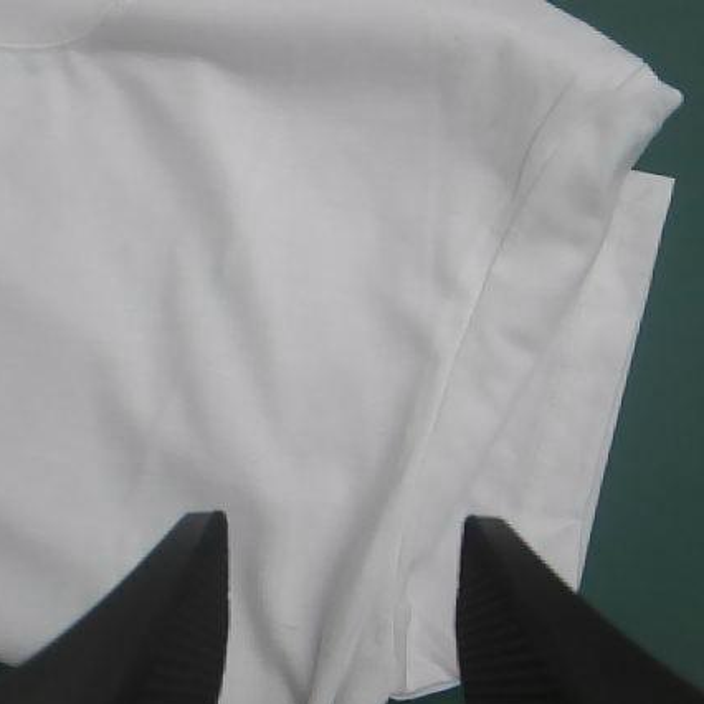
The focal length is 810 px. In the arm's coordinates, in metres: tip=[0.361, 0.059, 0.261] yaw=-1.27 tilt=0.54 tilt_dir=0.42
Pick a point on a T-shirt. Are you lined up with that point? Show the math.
T-shirt: at (296, 268)
Going straight down, the gripper lands at: (368, 531)
Offset right in the image ≈ -0.028 m
Offset up in the image ≈ 0.099 m
Image right, in the arm's axes = (cos(yaw), sin(yaw)) = (cos(-1.27), sin(-1.27)) = (0.296, -0.955)
Image up, in the arm's axes = (-sin(yaw), cos(yaw)) = (0.955, 0.296)
Move = offset right · image right + offset up · image up = -0.028 · (0.296, -0.955) + 0.099 · (0.955, 0.296) = (0.086, 0.056) m
Target = tip + move = (0.361, 0.059) + (0.086, 0.056) = (0.447, 0.115) m
Length of the move = √(0.086² + 0.056²) = 0.103 m
Lined up (within 0.02 m)? 0.103 ≥ 0.02, so no
